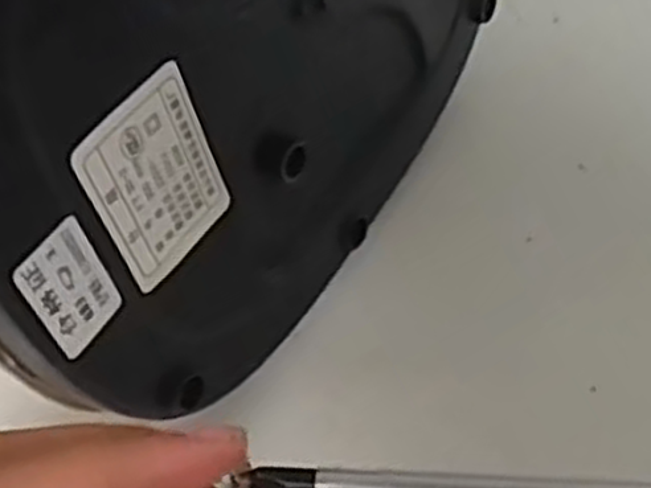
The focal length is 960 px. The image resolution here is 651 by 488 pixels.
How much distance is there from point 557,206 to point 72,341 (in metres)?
0.18

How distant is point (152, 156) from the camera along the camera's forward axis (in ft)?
0.75

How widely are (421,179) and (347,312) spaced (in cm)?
5.6

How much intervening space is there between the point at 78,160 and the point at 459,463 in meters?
0.16

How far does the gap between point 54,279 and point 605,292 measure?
18.7 cm

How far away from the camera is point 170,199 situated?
0.786 ft

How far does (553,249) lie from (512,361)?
45 millimetres

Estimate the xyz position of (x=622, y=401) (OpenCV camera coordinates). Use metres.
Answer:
(0.095, 0.050, 0.301)

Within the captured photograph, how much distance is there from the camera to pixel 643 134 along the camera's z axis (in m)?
0.35

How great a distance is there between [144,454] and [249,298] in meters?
0.12

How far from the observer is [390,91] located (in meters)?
0.31

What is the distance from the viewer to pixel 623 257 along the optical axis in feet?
1.07

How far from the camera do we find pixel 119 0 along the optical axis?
203mm

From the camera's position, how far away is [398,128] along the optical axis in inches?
12.89

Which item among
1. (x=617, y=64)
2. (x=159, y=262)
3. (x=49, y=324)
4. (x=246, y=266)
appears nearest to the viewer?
(x=49, y=324)

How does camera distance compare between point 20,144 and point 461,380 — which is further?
point 461,380

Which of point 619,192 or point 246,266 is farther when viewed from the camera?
point 619,192

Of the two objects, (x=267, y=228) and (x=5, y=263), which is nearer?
(x=5, y=263)

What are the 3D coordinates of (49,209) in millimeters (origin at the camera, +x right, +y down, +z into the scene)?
(-57, -7, 207)

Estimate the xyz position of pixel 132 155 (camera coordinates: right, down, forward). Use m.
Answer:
(-0.043, -0.020, 0.223)

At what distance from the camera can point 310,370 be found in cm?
31.6

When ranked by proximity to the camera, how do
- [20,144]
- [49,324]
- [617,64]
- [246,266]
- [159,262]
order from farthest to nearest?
[617,64], [246,266], [159,262], [49,324], [20,144]

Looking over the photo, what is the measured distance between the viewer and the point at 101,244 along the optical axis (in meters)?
0.22
